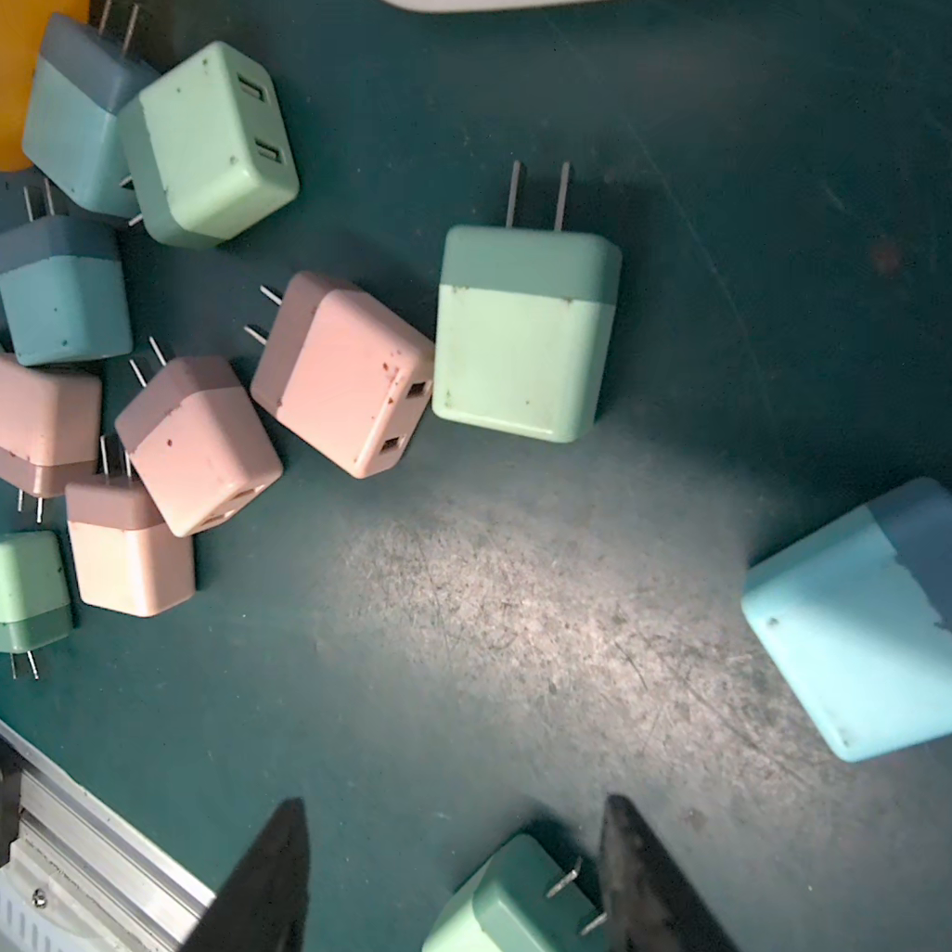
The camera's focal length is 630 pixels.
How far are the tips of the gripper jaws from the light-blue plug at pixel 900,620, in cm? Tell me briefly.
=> Approximately 9.7cm.
